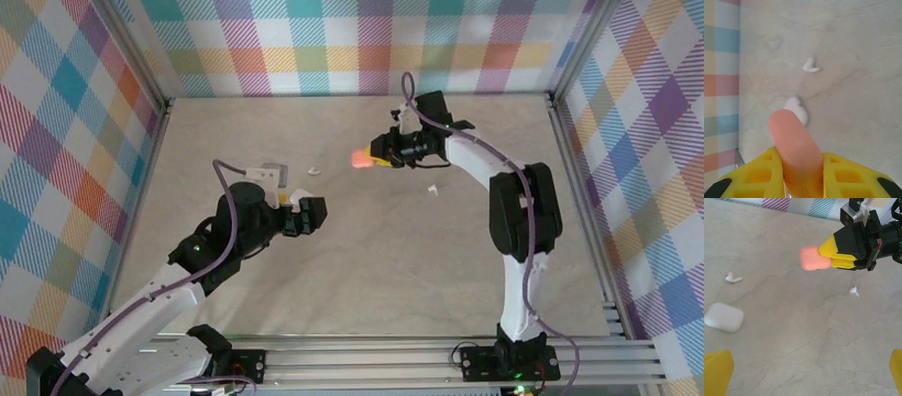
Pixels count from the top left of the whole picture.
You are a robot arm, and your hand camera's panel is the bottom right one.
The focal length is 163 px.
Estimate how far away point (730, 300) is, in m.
0.32
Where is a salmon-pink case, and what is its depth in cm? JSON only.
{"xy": [813, 258], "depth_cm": 28.8}
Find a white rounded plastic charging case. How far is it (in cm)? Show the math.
Position in the image: (723, 317)
Edges: (720, 329), (728, 305)
Span in the image = sqrt((728 - 720)**2 + (329 - 305)**2) = 25 px
Actual span ~ 4.4 cm
Depth = focal length * actual span / span in the image = 163 * 4.4 / 25 = 28.7 cm
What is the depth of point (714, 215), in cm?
41.2
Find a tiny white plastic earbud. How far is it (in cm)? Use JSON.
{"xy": [730, 278], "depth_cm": 32.9}
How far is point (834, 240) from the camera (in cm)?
26.8
